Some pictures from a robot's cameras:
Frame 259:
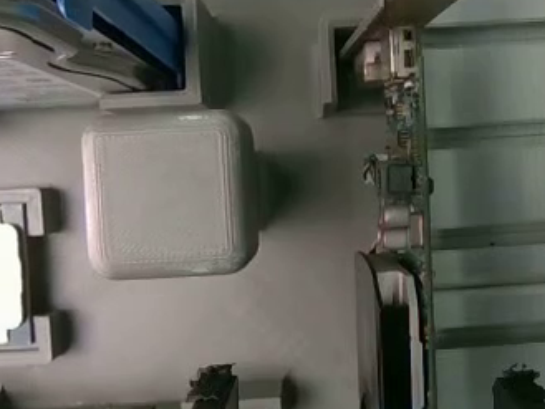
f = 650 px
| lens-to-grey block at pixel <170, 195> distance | 11.4 cm |
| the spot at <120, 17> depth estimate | 16.0 cm |
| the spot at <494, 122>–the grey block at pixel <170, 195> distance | 17.4 cm |
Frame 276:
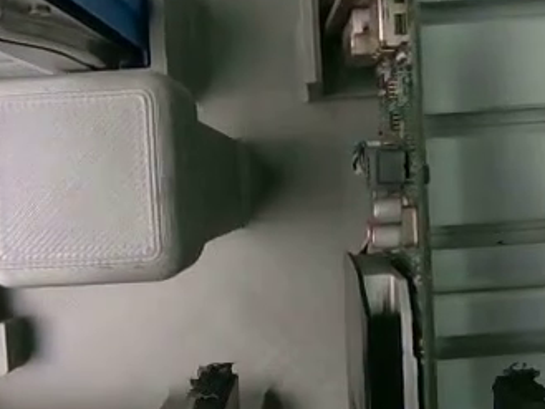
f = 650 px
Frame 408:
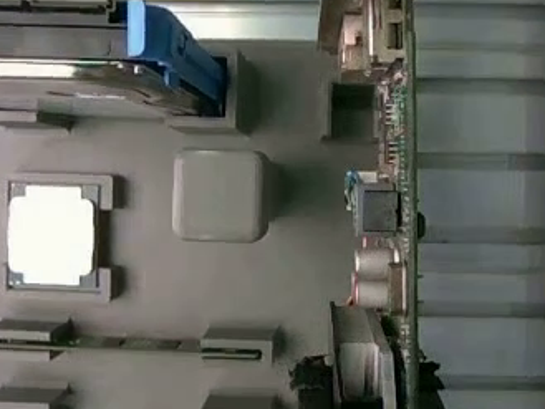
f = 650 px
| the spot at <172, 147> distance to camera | 34.8 cm |
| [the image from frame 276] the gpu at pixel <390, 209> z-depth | 15.4 cm |
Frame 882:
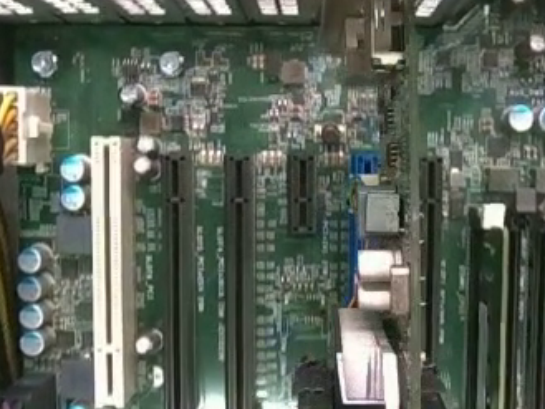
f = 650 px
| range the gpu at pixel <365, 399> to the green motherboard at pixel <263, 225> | 10.5 cm |
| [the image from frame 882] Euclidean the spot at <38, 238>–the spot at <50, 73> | 5.5 cm |
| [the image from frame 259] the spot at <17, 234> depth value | 24.6 cm |
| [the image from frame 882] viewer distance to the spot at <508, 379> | 21.3 cm |
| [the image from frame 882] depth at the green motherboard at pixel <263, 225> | 21.8 cm |
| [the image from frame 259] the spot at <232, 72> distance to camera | 25.4 cm |
